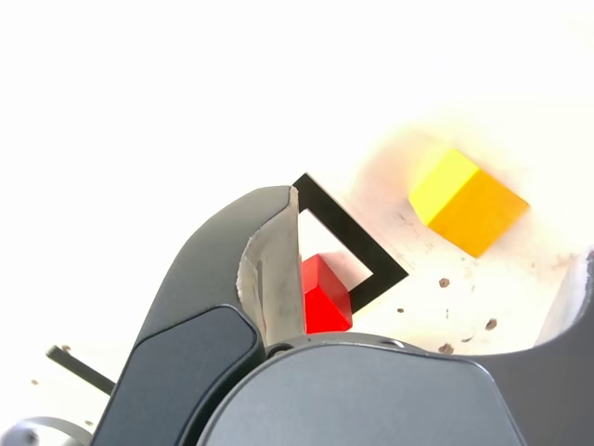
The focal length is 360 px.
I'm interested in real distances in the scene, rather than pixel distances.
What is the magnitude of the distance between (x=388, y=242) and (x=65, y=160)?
0.225 metres

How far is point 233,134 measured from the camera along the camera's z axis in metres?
0.225

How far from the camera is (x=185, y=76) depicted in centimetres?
21.2

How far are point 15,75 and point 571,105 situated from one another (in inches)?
12.96

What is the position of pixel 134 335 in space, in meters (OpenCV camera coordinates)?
(-0.135, 0.095, 0.304)

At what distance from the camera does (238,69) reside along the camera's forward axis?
20.8cm

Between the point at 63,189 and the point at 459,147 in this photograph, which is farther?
the point at 63,189

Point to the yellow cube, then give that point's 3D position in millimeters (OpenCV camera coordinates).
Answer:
(467, 202), at (91, -11, 191)

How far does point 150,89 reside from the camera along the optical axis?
0.217 m

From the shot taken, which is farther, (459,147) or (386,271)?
(386,271)

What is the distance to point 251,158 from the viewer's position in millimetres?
231

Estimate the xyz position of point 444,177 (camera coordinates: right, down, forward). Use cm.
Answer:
(8.6, -2.7, 20.8)

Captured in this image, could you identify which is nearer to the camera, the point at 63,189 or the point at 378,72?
the point at 378,72

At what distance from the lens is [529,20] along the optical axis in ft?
0.618

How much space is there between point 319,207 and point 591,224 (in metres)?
0.178

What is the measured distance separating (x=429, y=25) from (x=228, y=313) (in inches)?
7.60

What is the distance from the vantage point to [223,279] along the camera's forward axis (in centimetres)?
7.9

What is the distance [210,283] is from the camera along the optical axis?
7.9 centimetres
